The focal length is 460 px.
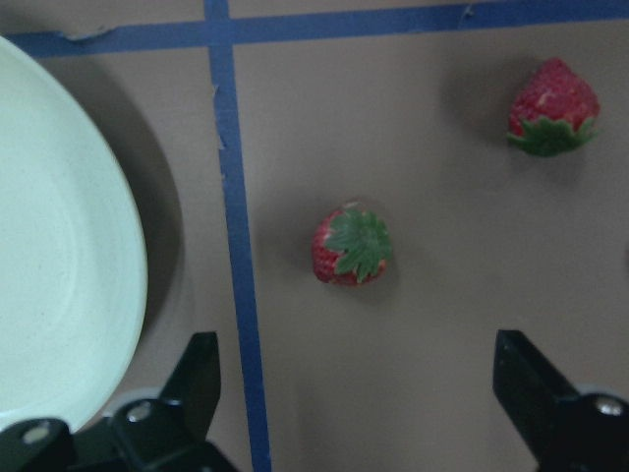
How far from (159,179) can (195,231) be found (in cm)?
2.7

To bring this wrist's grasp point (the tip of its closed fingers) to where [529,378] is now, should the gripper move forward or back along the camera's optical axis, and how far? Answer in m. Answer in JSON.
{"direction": "back", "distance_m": 0.041}

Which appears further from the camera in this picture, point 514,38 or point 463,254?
point 463,254

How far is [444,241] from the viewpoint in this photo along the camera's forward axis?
0.204 meters

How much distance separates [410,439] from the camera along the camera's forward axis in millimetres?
230

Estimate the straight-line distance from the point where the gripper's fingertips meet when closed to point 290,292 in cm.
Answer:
5.8

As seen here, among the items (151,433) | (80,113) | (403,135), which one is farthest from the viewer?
(403,135)

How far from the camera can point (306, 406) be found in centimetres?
22.5

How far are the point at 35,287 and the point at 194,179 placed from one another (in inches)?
3.40

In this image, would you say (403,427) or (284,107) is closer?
(284,107)

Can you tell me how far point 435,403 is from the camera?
224 mm

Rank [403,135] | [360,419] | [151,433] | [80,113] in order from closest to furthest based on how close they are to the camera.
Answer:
[151,433]
[80,113]
[403,135]
[360,419]

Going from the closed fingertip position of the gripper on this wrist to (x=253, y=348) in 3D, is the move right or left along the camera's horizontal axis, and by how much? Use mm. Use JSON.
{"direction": "left", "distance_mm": 44}

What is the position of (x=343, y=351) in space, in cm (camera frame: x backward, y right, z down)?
(-21.7, 1.0, 5.5)

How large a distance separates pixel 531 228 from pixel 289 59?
0.127 meters

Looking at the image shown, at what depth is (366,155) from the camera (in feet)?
0.638

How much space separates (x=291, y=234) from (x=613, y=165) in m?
0.142

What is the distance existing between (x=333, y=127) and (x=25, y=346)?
171mm

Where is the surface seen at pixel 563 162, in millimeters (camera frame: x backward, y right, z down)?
(-196, 103, -30)

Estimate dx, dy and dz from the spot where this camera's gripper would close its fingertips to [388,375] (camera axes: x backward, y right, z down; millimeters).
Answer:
(-61, 20, 29)

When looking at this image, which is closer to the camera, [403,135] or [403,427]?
[403,135]

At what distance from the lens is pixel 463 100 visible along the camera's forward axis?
0.621 feet

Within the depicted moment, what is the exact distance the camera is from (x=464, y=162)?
19.6 centimetres

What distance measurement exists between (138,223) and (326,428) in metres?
0.133

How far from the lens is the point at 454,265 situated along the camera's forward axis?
20.7cm

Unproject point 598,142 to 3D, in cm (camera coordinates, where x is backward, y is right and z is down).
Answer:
(-19.4, 11.7, -3.9)

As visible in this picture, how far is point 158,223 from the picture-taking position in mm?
201
